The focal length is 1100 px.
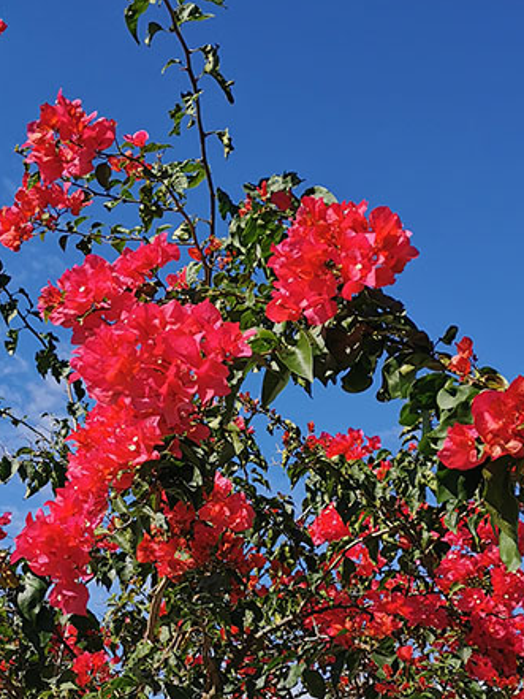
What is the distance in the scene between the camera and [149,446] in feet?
5.53

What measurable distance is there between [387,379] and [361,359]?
0.18 feet

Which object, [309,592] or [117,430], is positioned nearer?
[117,430]

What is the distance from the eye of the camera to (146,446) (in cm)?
169

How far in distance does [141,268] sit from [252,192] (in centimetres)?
55

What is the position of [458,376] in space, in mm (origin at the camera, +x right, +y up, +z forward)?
(306, -44, 1740)

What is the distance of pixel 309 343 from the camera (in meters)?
1.72

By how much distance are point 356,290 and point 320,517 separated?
1.28m

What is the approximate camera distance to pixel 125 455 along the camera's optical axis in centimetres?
171

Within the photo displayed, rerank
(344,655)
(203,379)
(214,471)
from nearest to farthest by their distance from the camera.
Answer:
(203,379) < (214,471) < (344,655)

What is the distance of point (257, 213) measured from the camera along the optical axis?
227 cm

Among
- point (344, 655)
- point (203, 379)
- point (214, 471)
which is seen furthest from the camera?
point (344, 655)

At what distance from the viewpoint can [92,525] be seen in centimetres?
180

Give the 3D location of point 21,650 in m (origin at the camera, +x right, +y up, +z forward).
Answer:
(-0.53, -0.66, 2.35)

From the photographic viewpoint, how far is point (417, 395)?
174 cm

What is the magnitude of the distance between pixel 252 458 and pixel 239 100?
34.7 inches

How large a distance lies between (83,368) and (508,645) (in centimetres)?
157

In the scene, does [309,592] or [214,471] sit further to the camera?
[309,592]

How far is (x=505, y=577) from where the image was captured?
9.24 ft

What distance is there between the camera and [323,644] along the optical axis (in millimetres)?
2675

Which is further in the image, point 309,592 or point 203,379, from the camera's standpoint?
point 309,592

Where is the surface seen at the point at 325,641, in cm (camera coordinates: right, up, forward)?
(16, -71, 266)

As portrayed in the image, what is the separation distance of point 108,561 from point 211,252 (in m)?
0.86
